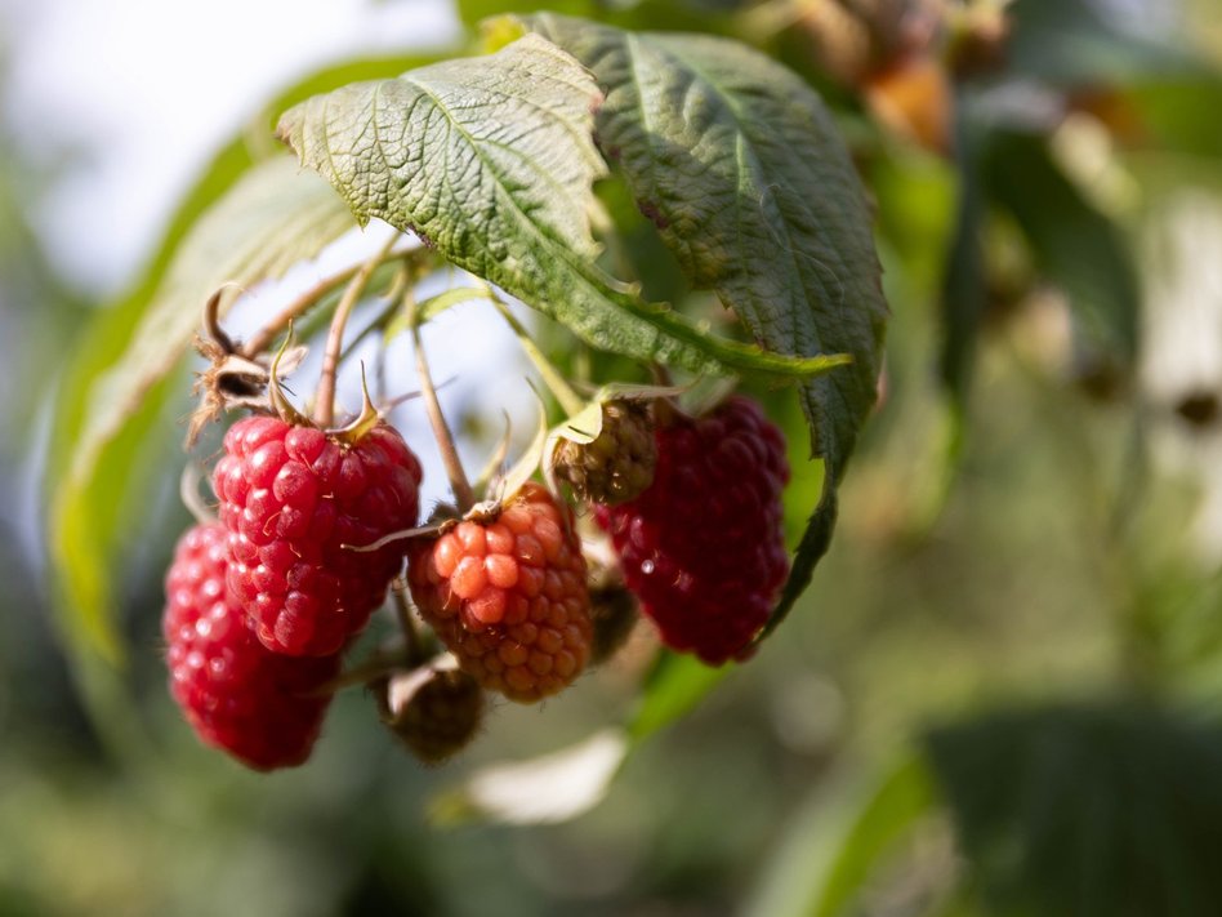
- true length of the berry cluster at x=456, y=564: 2 inches.
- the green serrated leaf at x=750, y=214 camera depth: 7 inches.
